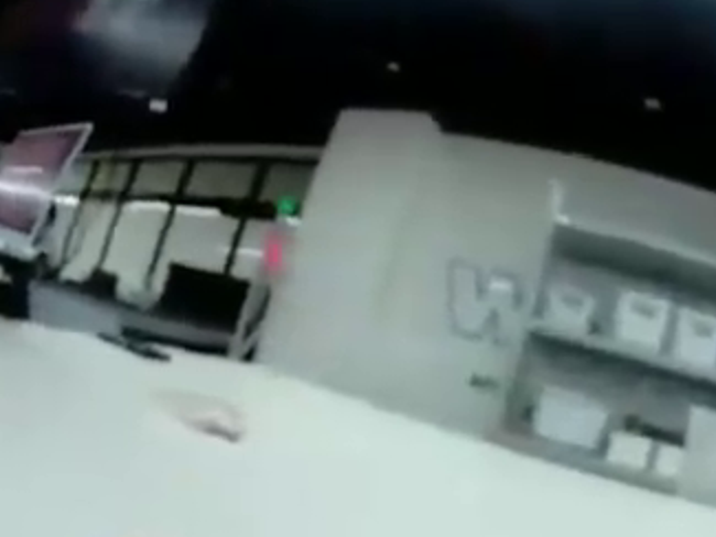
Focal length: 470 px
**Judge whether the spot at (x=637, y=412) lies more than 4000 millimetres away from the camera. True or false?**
False.

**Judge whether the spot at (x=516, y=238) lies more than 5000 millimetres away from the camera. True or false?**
False.

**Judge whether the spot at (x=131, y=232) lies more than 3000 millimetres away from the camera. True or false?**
True.

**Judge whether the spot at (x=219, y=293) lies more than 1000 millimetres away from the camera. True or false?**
True.

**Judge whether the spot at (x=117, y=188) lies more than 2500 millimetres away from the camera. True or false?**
True.

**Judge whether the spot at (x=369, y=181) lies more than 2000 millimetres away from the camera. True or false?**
True.

